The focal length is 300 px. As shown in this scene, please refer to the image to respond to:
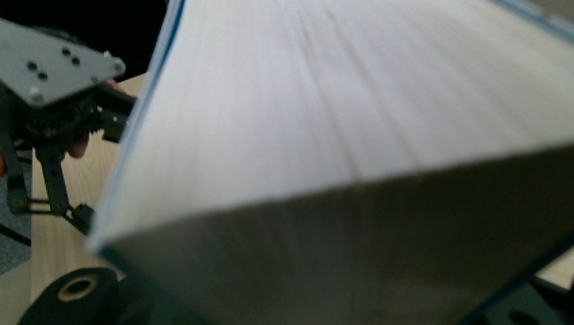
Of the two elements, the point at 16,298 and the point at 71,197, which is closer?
the point at 16,298

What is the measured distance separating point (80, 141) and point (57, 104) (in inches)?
2.83

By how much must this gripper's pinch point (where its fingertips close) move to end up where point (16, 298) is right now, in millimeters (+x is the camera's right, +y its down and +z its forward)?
(-294, 138, 198)

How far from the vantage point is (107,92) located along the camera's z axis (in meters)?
0.239

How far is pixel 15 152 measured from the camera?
0.199 m

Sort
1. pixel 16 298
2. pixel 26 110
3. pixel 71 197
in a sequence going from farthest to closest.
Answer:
1. pixel 71 197
2. pixel 16 298
3. pixel 26 110

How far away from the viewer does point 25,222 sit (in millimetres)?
1266

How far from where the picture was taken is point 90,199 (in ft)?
1.152

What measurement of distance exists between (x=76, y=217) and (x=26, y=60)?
0.106 metres

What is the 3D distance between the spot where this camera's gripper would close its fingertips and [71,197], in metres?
0.368

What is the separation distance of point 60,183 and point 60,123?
0.043 metres

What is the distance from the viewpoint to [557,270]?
0.759ft

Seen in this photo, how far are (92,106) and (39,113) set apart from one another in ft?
0.159

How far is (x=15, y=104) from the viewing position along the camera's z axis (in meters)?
0.193

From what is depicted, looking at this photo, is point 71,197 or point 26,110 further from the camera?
point 71,197

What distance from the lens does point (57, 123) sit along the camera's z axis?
0.209 m

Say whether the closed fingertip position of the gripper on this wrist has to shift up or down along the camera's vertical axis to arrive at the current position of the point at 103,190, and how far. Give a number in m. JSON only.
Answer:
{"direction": "down", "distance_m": 0.028}

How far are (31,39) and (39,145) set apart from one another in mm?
73

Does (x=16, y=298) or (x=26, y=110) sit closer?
(x=26, y=110)

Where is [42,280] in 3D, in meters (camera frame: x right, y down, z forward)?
(-0.232, 0.113, 0.278)

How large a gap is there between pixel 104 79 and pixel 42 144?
6.8 centimetres

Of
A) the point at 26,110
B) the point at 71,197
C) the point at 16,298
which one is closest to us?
the point at 26,110

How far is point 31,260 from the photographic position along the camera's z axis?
296 millimetres

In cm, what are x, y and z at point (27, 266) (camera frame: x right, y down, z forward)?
(-30.4, 12.2, 34.3)

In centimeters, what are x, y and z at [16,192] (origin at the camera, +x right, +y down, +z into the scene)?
(-17.9, 2.1, 19.5)

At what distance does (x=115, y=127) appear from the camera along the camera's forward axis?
244mm
